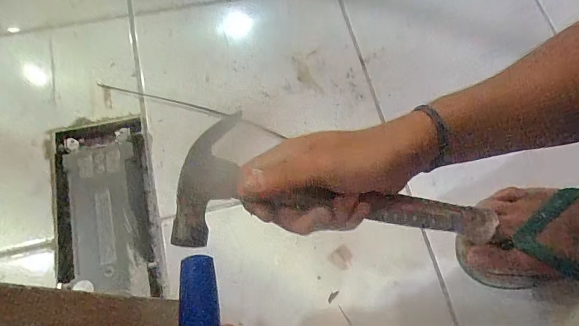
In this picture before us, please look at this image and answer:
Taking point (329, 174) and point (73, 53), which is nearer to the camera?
point (329, 174)

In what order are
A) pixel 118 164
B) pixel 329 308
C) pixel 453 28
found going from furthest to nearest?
1. pixel 453 28
2. pixel 118 164
3. pixel 329 308

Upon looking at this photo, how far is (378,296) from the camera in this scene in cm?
42.8

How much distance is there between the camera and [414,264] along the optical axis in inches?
17.06

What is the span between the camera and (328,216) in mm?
288

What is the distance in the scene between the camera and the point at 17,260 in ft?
1.366

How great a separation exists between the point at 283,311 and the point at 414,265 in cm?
15.6

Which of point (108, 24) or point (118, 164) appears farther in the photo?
point (108, 24)

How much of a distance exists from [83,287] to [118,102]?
0.739 ft

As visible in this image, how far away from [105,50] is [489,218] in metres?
0.500

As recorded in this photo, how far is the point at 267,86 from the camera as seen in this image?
518 mm

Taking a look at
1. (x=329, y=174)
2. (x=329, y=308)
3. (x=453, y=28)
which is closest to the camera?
(x=329, y=174)

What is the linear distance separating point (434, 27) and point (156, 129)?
429 millimetres

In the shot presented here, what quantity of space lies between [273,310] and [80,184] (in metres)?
0.271

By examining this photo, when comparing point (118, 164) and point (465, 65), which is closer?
point (118, 164)

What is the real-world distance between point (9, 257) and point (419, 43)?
0.596 metres

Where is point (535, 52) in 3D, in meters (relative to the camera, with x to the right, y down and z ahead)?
(0.205, -0.093, 0.319)

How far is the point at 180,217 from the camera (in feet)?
0.824

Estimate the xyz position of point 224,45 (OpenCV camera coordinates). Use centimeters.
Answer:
(-9.7, -17.5, 56.9)

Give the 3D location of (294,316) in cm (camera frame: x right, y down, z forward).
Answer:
(0.6, 16.9, 42.0)

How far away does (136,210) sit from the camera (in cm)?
45.5

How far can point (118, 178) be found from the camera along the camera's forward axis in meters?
0.460

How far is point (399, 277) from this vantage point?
0.432 m
